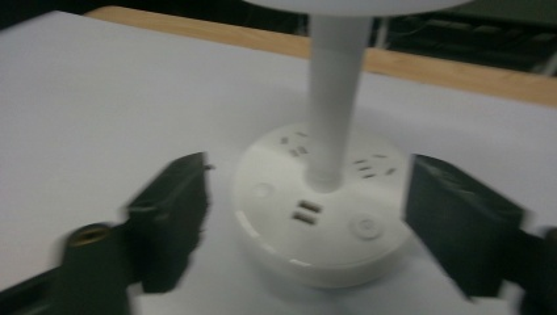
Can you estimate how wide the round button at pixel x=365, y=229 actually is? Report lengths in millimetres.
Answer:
17 mm
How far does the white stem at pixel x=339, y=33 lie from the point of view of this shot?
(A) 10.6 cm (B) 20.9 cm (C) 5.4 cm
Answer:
A
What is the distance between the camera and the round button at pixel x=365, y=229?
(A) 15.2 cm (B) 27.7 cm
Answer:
A
